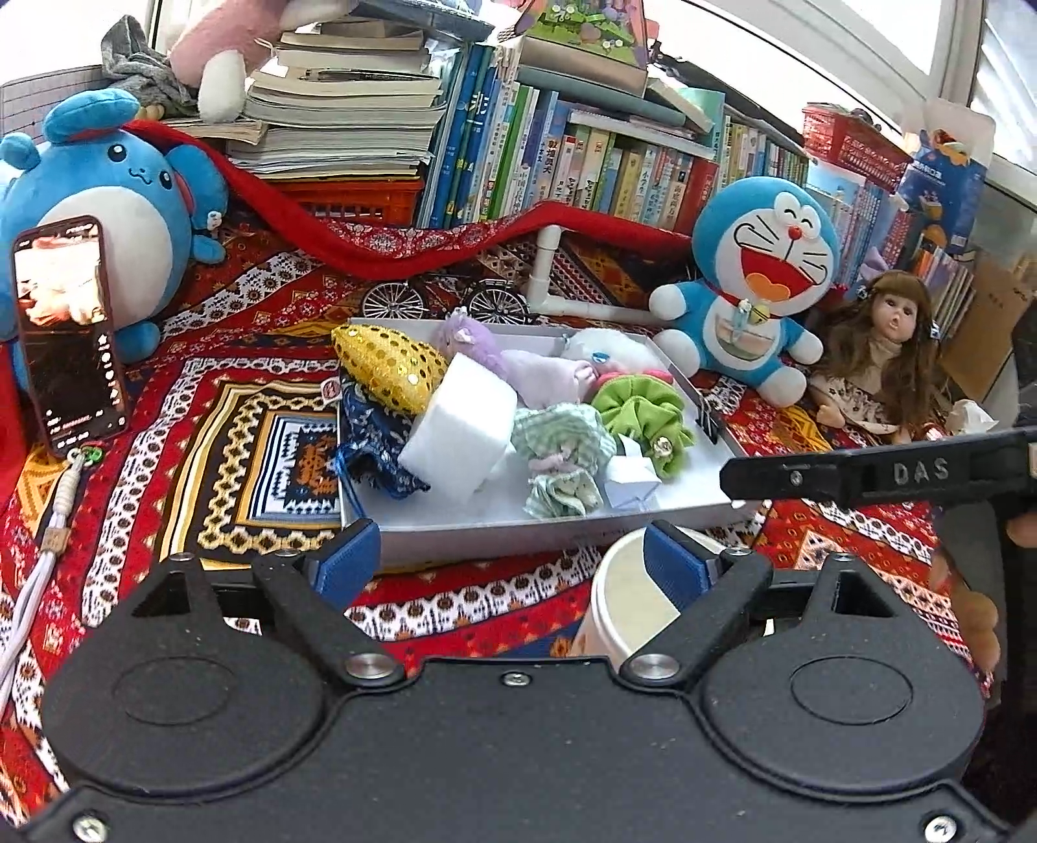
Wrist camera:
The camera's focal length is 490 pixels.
Input: If the doll at (873,376) marks the destination, how far should the white sponge block at (462,434) travel left/right, up/down and forward/back as the camera sees it? Report lengths in millimeters. Use signs: + is left and down and forward.
Output: (-497, -57, 243)
Input: Would a finger opening of 28 millimetres be too small for the white sponge block at (462,434)?
Output: yep
Input: i need to know: does the white tray at (452,539) go farther from the camera or closer to the camera when it's moved to the doll?
Output: farther
Input: one word, left or right: which side of the doll is the white tray at (452,539) on in the picture?
Output: left
Input: Moving the white tray at (452,539) toward the doll: up or down, as seen in the picture?
Output: up
